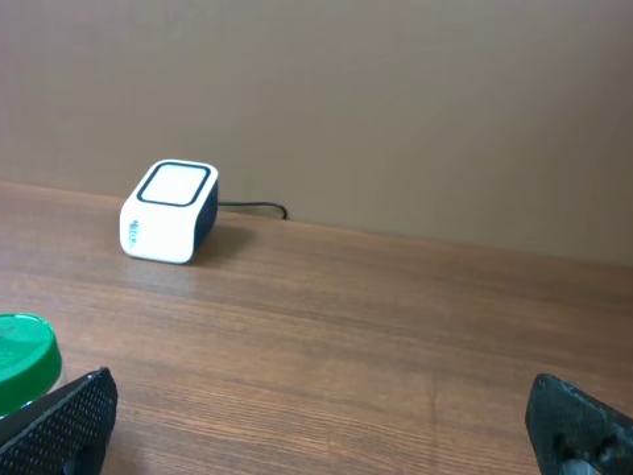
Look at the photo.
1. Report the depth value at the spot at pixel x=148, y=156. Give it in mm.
Roughly 633 mm.
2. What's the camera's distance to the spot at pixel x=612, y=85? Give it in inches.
20.0 in from the camera.
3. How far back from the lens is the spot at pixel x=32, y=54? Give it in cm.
About 59.1 cm.
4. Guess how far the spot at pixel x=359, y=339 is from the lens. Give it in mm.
Maybe 403 mm.
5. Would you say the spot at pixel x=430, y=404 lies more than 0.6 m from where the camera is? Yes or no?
no
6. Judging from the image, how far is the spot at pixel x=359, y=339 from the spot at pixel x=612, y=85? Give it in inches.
It comes to 17.2 in.
